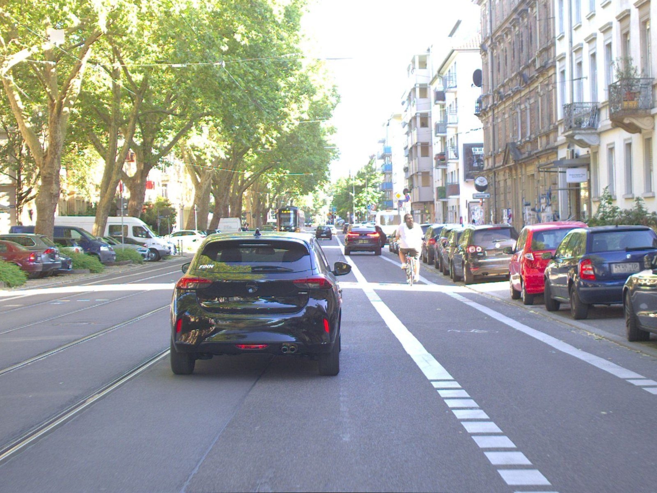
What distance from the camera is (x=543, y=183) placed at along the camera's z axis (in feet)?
231

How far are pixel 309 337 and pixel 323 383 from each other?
2.56ft

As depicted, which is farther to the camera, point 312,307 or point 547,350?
point 547,350

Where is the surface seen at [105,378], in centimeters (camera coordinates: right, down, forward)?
(-228, 133, 1435)

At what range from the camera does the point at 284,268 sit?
13.4m

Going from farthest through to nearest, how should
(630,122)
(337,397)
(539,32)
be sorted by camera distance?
(539,32) > (630,122) > (337,397)

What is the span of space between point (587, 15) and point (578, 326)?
1450 inches

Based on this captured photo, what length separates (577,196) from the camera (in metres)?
59.9

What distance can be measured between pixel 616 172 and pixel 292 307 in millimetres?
39733

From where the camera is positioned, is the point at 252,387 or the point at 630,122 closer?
the point at 252,387

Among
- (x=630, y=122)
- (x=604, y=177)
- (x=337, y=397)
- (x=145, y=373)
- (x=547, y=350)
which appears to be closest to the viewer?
(x=337, y=397)

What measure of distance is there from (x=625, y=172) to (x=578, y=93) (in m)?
8.29

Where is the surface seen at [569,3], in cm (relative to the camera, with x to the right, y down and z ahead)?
(1022, -1024, 5969)

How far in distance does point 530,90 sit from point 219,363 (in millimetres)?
59784

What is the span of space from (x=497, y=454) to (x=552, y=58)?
2229 inches

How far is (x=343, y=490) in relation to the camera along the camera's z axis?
814 cm

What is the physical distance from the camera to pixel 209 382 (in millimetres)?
13827

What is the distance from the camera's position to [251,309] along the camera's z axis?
1327 cm

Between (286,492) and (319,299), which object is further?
(319,299)

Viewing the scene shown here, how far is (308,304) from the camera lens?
1337 cm

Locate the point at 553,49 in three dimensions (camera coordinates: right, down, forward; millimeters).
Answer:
(10202, -8883, 63921)

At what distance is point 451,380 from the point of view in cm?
1385

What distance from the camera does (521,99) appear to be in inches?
2999
